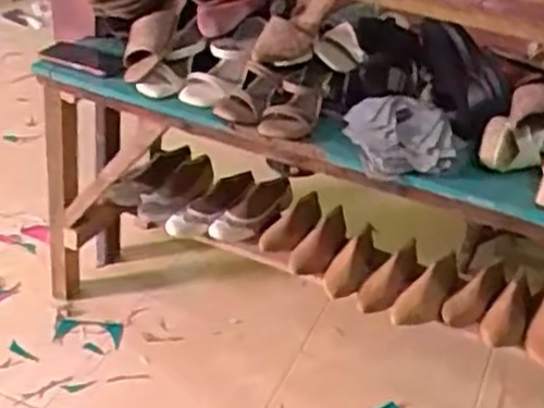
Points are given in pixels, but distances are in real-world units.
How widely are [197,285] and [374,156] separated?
0.83 metres

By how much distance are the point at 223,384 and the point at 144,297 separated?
1.080 feet

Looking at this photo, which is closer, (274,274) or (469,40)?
(469,40)

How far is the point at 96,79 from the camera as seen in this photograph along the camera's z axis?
1.50 meters

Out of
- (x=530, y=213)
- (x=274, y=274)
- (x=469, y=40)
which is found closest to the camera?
(x=530, y=213)

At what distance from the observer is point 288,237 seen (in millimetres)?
1776

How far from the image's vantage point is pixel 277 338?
72.19 inches

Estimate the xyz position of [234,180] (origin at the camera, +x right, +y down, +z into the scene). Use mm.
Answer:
(-88, -56, 1835)

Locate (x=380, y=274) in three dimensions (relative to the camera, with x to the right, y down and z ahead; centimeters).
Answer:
(24.1, 15.8, 173.7)

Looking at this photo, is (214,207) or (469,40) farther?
(214,207)

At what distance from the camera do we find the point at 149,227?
2112mm

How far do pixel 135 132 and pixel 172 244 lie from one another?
638 millimetres

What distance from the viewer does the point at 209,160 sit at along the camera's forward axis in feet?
6.06

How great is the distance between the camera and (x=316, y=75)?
1.49m

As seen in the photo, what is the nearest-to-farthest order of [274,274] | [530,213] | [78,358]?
1. [530,213]
2. [78,358]
3. [274,274]

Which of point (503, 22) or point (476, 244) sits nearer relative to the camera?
point (503, 22)

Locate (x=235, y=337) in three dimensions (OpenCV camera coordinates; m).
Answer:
(-0.086, 0.317, 1.854)

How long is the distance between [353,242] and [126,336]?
565 mm

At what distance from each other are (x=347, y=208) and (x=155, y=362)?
689 millimetres

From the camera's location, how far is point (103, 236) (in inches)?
76.13

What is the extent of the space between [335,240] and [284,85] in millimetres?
487

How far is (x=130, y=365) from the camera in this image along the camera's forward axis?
5.698ft

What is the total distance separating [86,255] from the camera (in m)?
1.95
